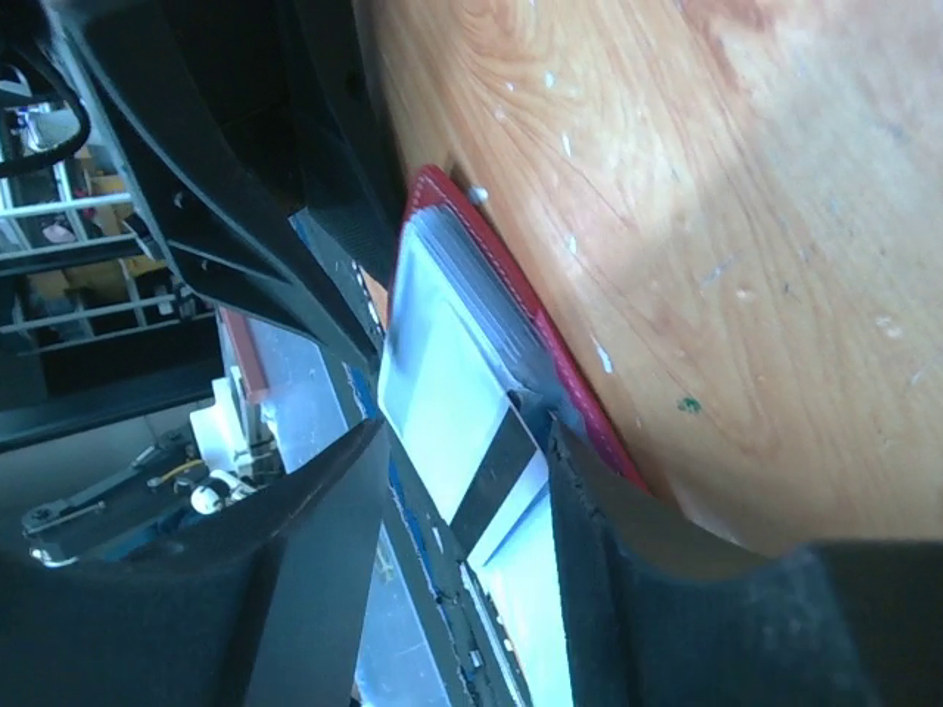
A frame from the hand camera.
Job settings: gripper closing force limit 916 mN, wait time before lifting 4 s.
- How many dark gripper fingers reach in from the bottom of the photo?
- There are two dark gripper fingers.
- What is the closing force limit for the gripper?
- 916 mN
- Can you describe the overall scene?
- A gripper's dark fingers are close to a pale, flat-faced object with a dark band and a red edge, resting by a wooden surface marked with small flecks of paint. Other dark equipment stands beside it. In the background there are metal rails or shelving and some white and black machinery.
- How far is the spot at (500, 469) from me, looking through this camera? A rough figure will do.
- The spot at (500, 469) sits about 0.17 m away.
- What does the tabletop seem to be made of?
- Wood, with visible grain
